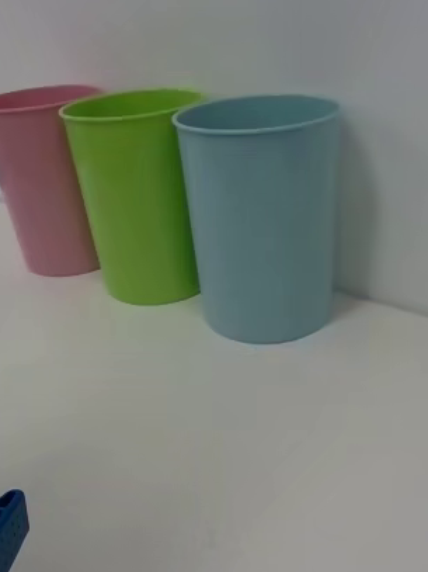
Looking at this photo, what's the depth of the surface at x=424, y=18?
Answer: It's roughly 500 millimeters from the lens.
Can you tell how far the surface at x=316, y=453 is from the camera?
Answer: It's roughly 438 millimeters from the lens.
The surface at x=249, y=248 vs the surface at x=126, y=224: is the first one nearer the camera?
Answer: yes
Let me know the depth of the surface at x=108, y=308.
Answer: It's roughly 684 millimeters from the lens.
depth of the surface at x=49, y=225
Answer: That's 738 millimeters.
Estimate, in the real 3D scene, the distance from the surface at x=138, y=248 to the surface at x=126, y=224.
Answer: It's about 31 millimeters.
If you stretched a string from the surface at x=424, y=18 straight to the surface at x=249, y=248, how long would it be?
Answer: Roughly 251 millimeters in a straight line.
Where along the depth axis is the surface at x=138, y=248, counting from the camera?
Answer: Roughly 645 millimeters from the viewpoint.
